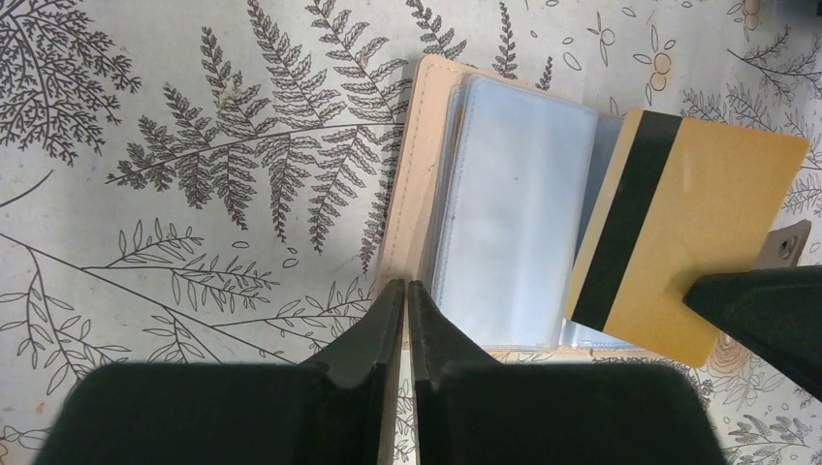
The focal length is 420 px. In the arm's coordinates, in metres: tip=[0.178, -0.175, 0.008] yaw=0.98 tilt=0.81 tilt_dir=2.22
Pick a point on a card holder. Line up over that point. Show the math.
Card holder: at (506, 246)
Spot straight below the gripper: (402, 285)
Offset right in the image ~ 0.035 m
Offset up in the image ~ 0.015 m
Image right, in the arm's axes = (cos(yaw), sin(yaw)) = (cos(0.98), sin(0.98)) = (0.557, 0.830)
Image up, in the arm's axes = (-sin(yaw), cos(yaw)) = (-0.830, 0.557)
Move = offset right * image right + offset up * image up = 0.035 * (0.557, 0.830) + 0.015 * (-0.830, 0.557) = (0.007, 0.037) m
Goal = tip + move = (0.178, -0.175) + (0.007, 0.037) = (0.185, -0.138) m
Length of the move = sqrt(0.007**2 + 0.037**2) = 0.038 m
Lined up to begin with (within 0.02 m)? 0.038 >= 0.02, so no
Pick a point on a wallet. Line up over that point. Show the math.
Wallet: at (569, 208)
Spot straight below the gripper: (402, 285)
Offset right in the image ~ 0.060 m
Offset up in the image ~ 0.028 m
Image right, in the arm's axes = (cos(yaw), sin(yaw)) = (cos(0.98), sin(0.98)) = (0.557, 0.830)
Image up, in the arm's axes = (-sin(yaw), cos(yaw)) = (-0.830, 0.557)
Move = offset right * image right + offset up * image up = 0.060 * (0.557, 0.830) + 0.028 * (-0.830, 0.557) = (0.010, 0.065) m
Goal = tip + move = (0.178, -0.175) + (0.010, 0.065) = (0.188, -0.110) m
Length of the move = sqrt(0.010**2 + 0.065**2) = 0.066 m
Lined up to begin with (within 0.02 m)? 0.066 >= 0.02, so no
